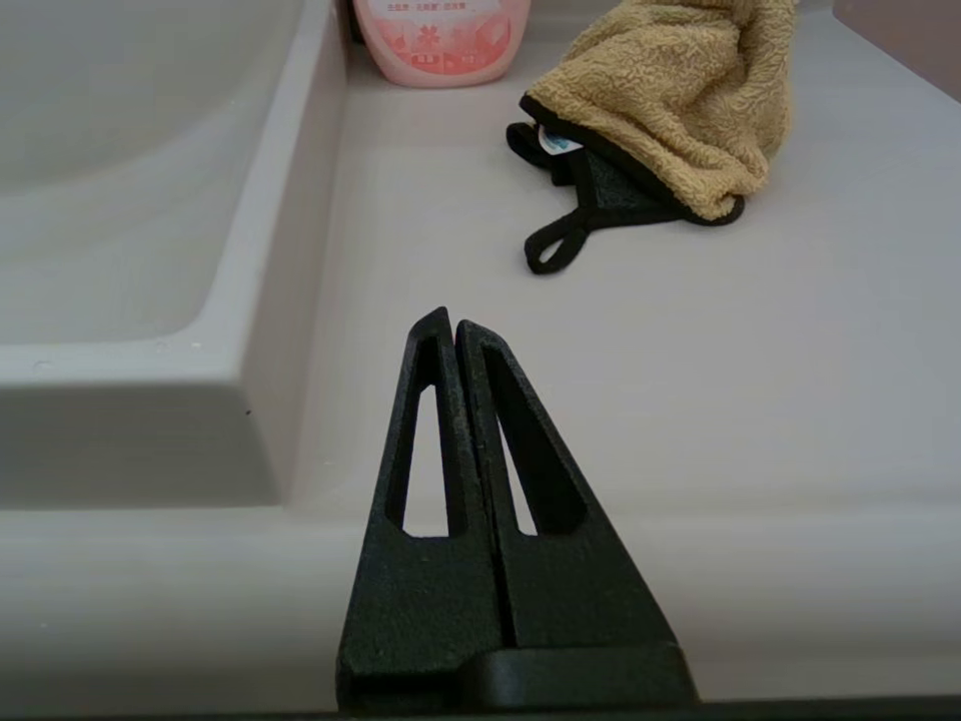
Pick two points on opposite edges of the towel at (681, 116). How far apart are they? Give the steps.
True span ≈ 12.1 cm
Edges: (532, 116), (790, 116)
Span in the image = 790 - 532 = 258 px
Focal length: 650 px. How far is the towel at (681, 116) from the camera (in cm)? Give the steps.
Distance from the camera = focal length · true span / span in the image = 650 · 12.1 / 258 = 30.5 cm
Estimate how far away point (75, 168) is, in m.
0.413
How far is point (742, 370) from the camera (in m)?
0.247
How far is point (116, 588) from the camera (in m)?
0.185
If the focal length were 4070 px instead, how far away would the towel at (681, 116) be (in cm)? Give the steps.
Distance from the camera = focal length · true span / span in the image = 4070 · 12.1 / 258 = 190.9 cm
